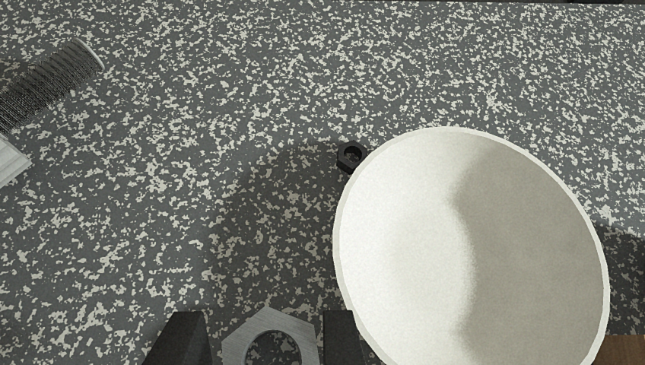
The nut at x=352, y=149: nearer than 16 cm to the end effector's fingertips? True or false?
true
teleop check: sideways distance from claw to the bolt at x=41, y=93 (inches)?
Roughly 4.7 in left for the bolt at x=41, y=93.
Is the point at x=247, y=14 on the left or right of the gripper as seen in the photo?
Hmm, left.
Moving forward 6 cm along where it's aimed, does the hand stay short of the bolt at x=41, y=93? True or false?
true
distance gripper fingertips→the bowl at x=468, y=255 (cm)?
Looks like 12.9 cm.
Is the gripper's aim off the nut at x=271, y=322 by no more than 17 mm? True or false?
false
